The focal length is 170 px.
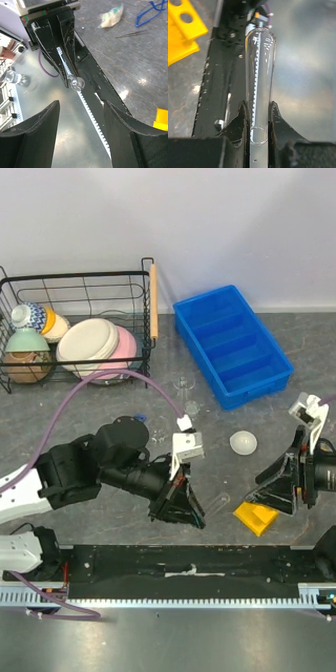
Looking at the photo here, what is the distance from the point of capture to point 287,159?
1.24 inches

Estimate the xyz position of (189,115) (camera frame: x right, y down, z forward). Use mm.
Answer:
(-124, 62, 351)

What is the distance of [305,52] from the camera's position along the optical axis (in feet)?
1.777

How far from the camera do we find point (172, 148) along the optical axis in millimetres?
34

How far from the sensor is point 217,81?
0.389 meters

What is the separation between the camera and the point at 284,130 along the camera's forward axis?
0.083 metres

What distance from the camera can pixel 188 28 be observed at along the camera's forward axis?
28.6 centimetres

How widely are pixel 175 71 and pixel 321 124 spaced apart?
0.433m

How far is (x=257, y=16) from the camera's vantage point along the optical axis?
18.72 inches

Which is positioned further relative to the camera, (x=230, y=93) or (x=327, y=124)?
(x=327, y=124)

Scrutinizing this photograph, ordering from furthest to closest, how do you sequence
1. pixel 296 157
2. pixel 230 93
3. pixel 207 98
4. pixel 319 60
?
pixel 319 60
pixel 230 93
pixel 207 98
pixel 296 157

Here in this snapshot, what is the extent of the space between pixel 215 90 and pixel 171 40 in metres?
0.130

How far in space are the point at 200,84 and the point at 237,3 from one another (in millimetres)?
199

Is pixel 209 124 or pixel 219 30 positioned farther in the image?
pixel 219 30

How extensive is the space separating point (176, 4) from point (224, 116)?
249 millimetres

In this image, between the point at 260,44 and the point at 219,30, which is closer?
the point at 260,44

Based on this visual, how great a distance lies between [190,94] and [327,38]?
512 millimetres

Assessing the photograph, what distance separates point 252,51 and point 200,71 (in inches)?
11.57

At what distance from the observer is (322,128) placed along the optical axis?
518 millimetres

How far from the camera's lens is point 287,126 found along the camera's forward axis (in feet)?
0.293

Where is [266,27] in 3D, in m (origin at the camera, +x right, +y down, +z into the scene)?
(0.041, -0.159, 0.479)

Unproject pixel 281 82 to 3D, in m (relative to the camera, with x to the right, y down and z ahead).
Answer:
(0.082, -0.005, 0.474)

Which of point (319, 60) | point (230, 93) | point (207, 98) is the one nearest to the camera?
point (207, 98)
